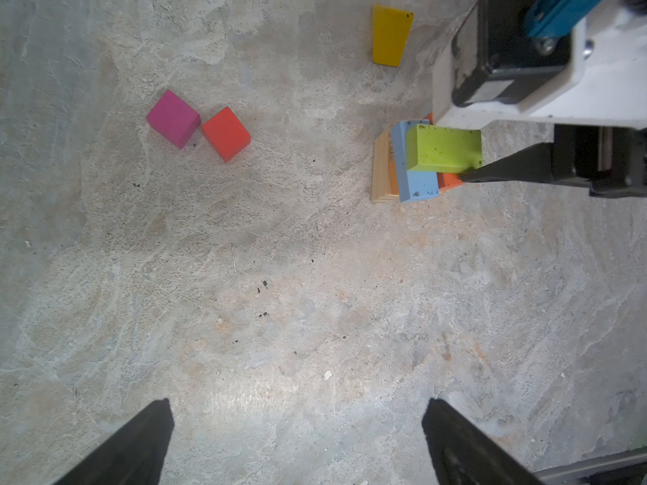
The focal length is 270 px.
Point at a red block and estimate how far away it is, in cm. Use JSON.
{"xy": [224, 130], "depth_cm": 23.2}
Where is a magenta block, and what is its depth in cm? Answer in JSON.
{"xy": [172, 118], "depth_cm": 22.2}
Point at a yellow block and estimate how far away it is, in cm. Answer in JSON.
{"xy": [394, 21], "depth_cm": 26.0}
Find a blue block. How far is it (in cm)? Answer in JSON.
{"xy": [418, 184], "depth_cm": 22.3}
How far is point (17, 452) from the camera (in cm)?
20.8
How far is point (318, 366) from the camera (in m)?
0.263
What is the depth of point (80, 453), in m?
0.217
